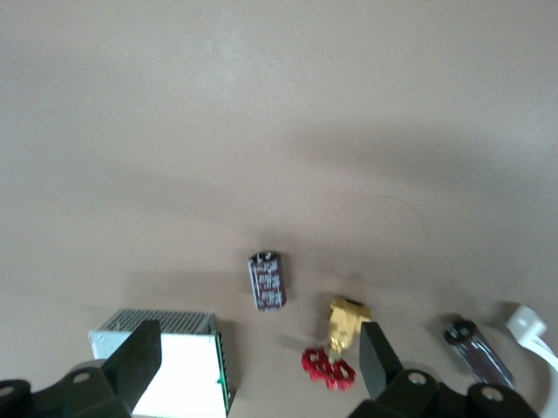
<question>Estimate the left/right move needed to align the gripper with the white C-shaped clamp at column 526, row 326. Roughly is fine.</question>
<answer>Best guess: 0.21 metres to the right.</answer>
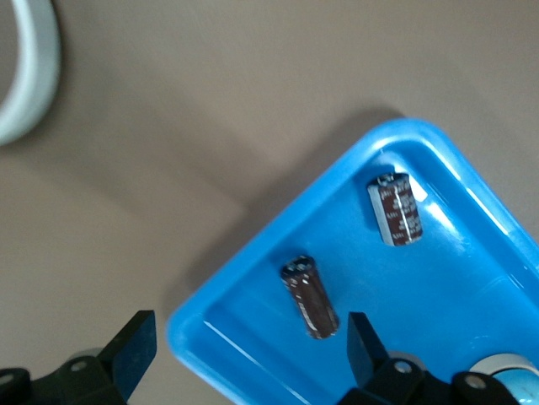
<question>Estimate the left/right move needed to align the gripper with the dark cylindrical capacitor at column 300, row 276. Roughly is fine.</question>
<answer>Best guess: 0.03 metres to the right.</answer>
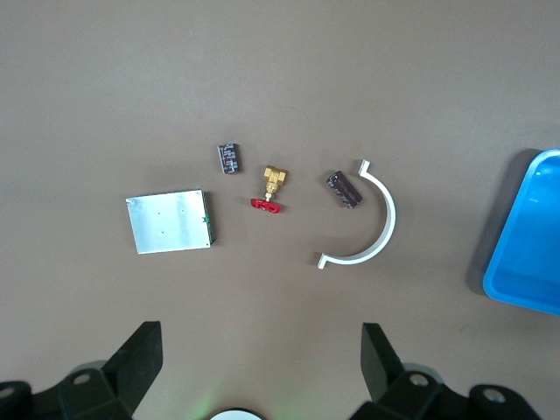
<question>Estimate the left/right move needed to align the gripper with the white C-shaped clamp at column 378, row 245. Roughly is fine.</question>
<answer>Best guess: 0.17 metres to the right.</answer>
